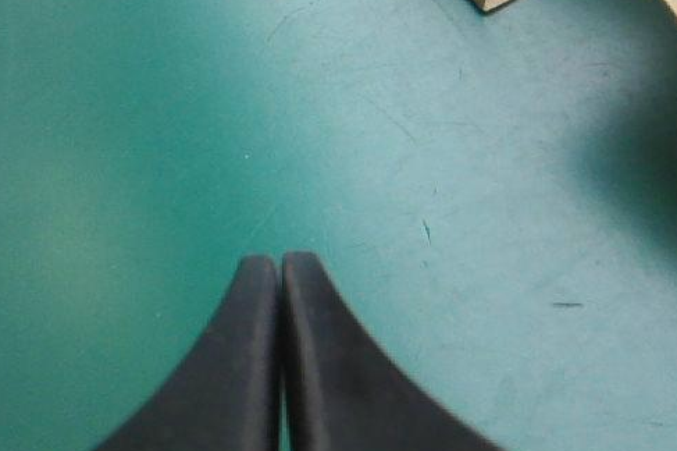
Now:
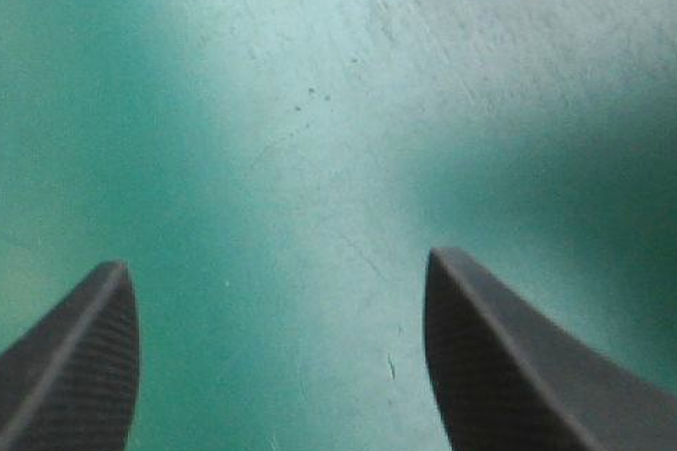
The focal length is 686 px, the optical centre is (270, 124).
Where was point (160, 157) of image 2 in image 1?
[172, 35]
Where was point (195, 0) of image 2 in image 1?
out of view
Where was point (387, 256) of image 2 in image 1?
[419, 119]
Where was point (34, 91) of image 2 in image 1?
out of view
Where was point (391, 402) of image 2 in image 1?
[426, 265]
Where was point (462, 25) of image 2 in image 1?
out of view
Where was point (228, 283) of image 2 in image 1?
[249, 156]
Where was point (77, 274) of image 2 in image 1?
[91, 156]
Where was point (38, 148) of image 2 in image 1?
[45, 34]
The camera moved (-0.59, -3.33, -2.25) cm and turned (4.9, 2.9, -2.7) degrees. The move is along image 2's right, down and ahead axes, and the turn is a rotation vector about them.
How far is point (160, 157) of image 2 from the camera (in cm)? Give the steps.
Match in image 1: (172, 35)
Lens distortion: small
Without the rotation = (172, 35) rotated by (-4.9, -2.9, 2.7) degrees = (140, 88)
Shift in y = 88 − 157 = -69 px
Pixels from centre = 88 − 124 = -36 px
Depth = (focal length × move down − pixels from centre × move ahead) ÷ shift = (686 × (-3.33) − (-36) × (-2.25)) ÷ (-69) = (-2284.38 − 81) ÷ (-69) = -2365.38 ÷ (-69) = 34.3 cm
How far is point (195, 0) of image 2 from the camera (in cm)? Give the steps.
Match in image 1: out of view, so can't triangulate
Depth by eye ≈ 40.8 cm
